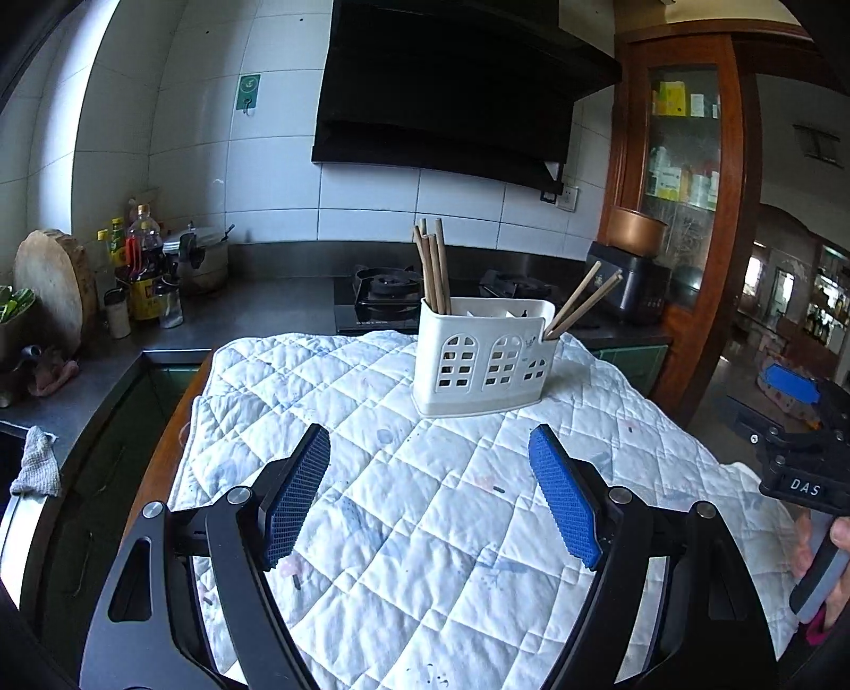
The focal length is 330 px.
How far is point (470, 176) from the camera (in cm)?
105.3
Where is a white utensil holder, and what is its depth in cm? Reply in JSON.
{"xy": [482, 360], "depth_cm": 39.8}
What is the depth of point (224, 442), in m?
0.318
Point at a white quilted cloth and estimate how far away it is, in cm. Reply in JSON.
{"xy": [432, 564], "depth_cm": 23.1}
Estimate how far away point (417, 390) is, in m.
0.432
